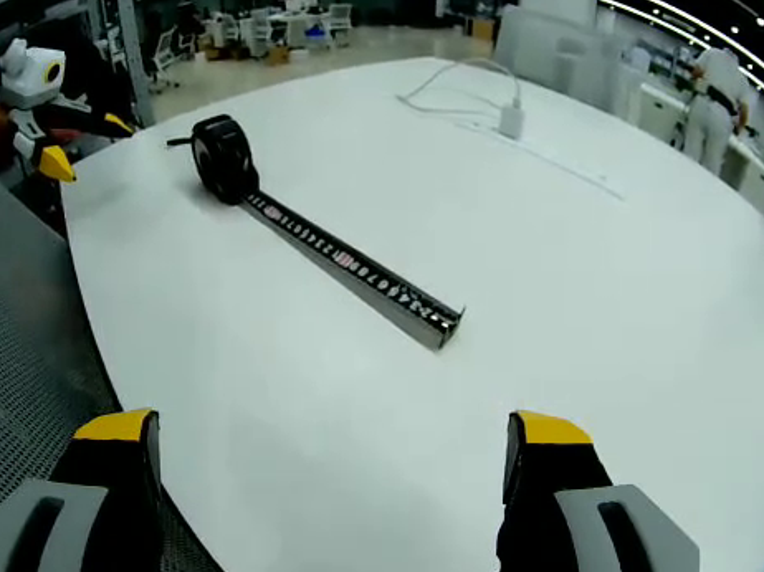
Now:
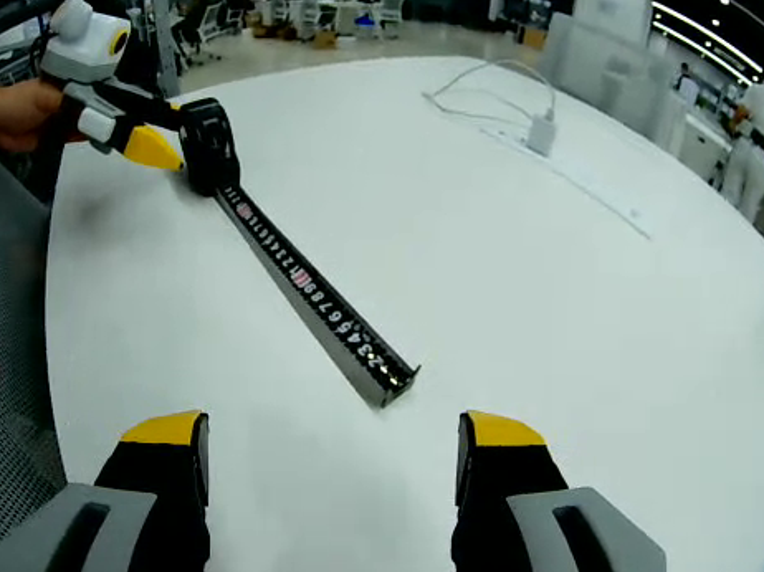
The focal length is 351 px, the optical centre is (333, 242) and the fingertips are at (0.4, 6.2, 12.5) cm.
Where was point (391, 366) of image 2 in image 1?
[439, 313]
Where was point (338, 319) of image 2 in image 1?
[386, 286]
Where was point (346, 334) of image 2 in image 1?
[397, 296]
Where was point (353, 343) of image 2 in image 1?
[404, 302]
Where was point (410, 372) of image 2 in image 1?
[457, 316]
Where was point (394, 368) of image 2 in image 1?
[443, 315]
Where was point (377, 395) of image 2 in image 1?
[434, 338]
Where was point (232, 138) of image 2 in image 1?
[249, 149]
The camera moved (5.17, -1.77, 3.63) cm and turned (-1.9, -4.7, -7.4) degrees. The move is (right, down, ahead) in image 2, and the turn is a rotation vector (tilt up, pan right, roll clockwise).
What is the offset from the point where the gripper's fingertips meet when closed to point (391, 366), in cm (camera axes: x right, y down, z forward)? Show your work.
Same point in image 1: (439, 313)
Lens distortion: small
Corrected for the turn = (439, 313) rotated by (1.9, 4.7, 7.4) degrees = (461, 318)
Disparity in x = 461 − 391 = 70 px
Pixels from centre = 461 − 333 = 128 px
Depth = (focal length × move right − pixels from centre × move ahead) / disparity = (351 × 5.17 − 128 × 3.63) / 70 = (1814.67 − 464.64) / 70 = 1350.03 / 70 = 19.3 cm
Right of the camera ≈ 3.3 cm
Down from the camera ≈ 7.2 cm
Offset = (right, down, depth) − fingertips = (3.3, 7.2, 19.3) − (0.4, 6.2, 12.5) = (2.9, 1.0, 6.8) cm
Between the fingers? no
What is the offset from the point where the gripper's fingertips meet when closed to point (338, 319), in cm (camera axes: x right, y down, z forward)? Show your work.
Same point in image 1: (386, 286)
Lens distortion: small
Corrected for the turn = (386, 286) rotated by (1.9, 4.7, 7.4) degrees = (410, 283)
Disparity in x = 410 − 338 = 72 px
Pixels from centre = 410 − 333 = 77 px
Depth = (focal length × move right − pixels from centre × move ahead) / disparity = (351 × 5.17 − 77 × 3.63) / 72 = (1814.67 − 279.51) / 72 = 1535.16 / 72 = 21.3 cm
Right of the camera ≈ 0.3 cm
Down from the camera ≈ 4.8 cm
Offset = (right, down, depth) − fingertips = (0.3, 4.8, 21.3) − (0.4, 6.2, 12.5) = (-0.1, -1.4, 8.8) cm
Between the fingers? no
